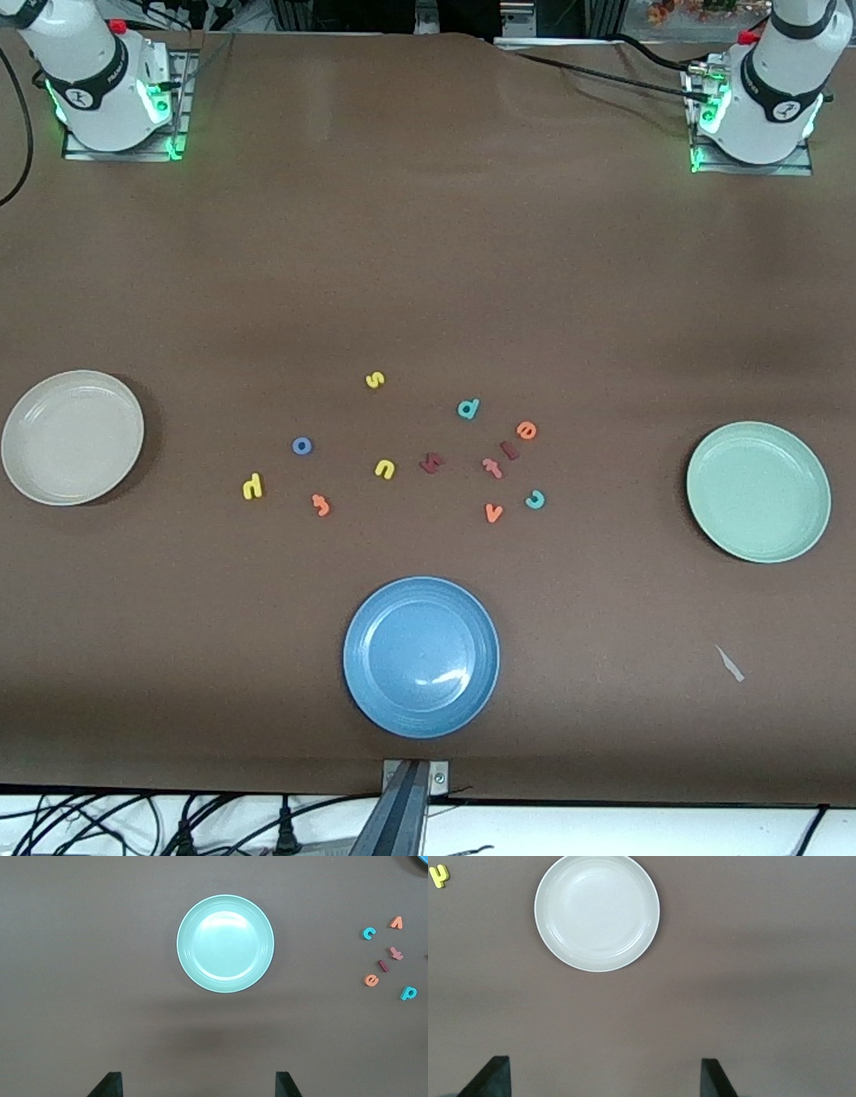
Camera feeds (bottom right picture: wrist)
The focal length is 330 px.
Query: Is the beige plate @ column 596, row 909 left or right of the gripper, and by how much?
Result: Left: 41 mm
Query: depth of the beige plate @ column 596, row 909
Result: 535 mm
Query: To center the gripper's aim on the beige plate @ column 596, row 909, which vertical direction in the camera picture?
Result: Up
